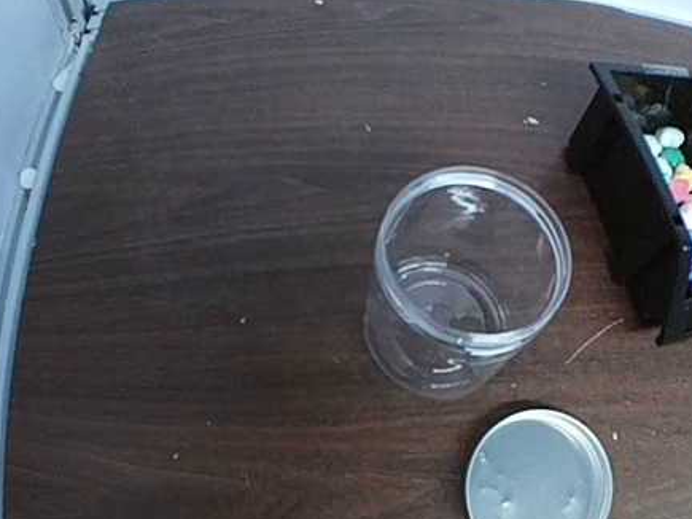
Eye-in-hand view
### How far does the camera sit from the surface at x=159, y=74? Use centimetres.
Approximately 39.9 centimetres.

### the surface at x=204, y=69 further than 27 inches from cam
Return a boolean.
False

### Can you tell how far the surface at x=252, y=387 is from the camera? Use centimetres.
Approximately 28.7 centimetres.

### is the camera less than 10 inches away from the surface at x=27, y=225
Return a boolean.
False

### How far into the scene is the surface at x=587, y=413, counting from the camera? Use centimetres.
Approximately 28.4 centimetres.

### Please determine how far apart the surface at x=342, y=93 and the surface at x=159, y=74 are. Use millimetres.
Approximately 149 millimetres.

